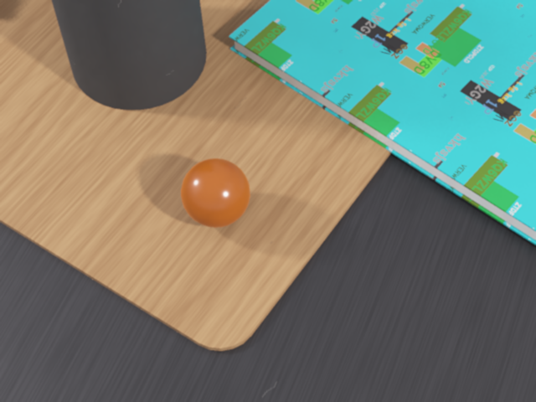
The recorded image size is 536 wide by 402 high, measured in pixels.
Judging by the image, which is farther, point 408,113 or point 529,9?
point 529,9

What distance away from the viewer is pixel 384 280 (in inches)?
18.78

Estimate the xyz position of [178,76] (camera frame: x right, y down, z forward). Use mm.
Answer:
(-43, -60, 525)

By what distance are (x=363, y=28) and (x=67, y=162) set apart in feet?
0.525

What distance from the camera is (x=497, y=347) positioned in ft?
1.499

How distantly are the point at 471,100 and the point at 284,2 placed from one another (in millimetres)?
110

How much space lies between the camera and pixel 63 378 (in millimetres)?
457

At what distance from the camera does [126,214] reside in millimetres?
499

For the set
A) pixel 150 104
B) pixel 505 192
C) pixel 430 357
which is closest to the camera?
pixel 430 357

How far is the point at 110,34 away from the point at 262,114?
8.5cm

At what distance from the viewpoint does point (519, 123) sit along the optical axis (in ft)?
1.661

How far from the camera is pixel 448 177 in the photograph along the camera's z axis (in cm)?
49.6

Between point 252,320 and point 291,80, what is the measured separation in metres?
0.131

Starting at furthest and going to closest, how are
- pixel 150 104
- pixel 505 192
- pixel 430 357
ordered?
pixel 150 104 > pixel 505 192 > pixel 430 357

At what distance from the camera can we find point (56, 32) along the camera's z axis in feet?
1.850

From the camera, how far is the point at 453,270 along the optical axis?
478 mm

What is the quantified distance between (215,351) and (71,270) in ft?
0.253

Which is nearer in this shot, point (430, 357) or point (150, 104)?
point (430, 357)

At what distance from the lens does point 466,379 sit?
0.449 m

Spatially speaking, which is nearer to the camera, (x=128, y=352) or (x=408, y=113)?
(x=128, y=352)

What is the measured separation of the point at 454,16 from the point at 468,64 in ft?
0.104

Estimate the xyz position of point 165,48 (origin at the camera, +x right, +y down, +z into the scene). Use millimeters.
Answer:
(-47, -70, 505)

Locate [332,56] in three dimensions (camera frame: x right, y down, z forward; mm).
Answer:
(32, -71, 534)
